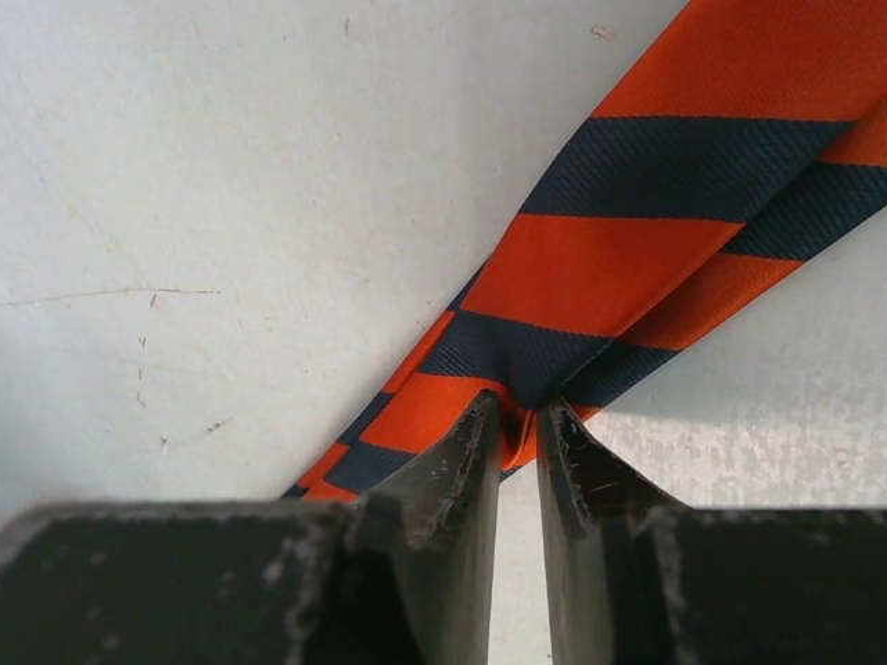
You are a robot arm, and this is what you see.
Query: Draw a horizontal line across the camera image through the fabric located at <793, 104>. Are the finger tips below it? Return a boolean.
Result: true
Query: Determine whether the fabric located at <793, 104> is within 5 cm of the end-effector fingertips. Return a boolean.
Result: false
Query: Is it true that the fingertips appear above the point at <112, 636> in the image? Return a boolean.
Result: true
